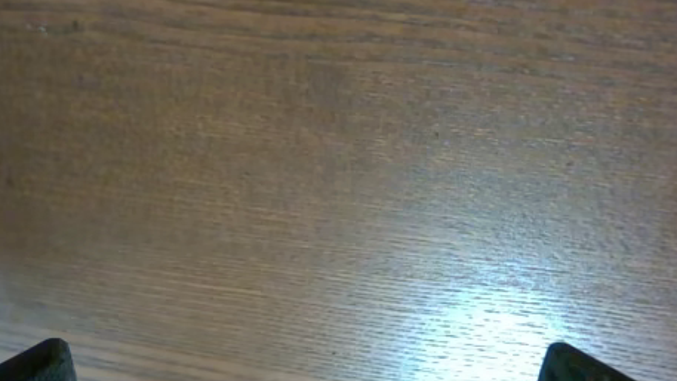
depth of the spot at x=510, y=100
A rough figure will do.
about 7 inches
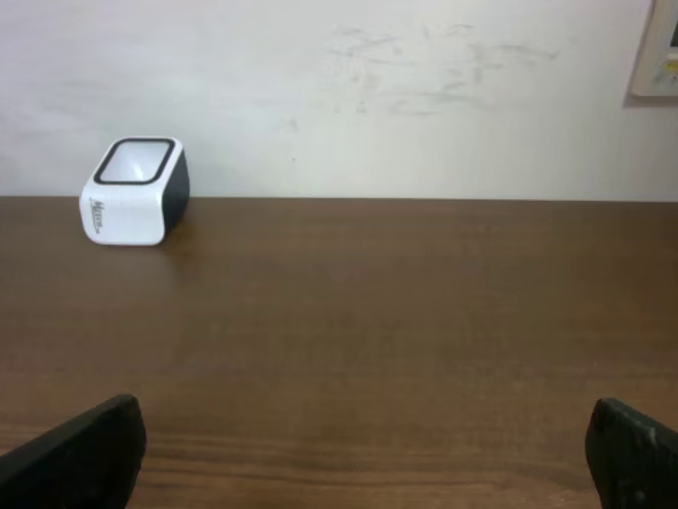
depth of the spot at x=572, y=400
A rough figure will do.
about 12 inches
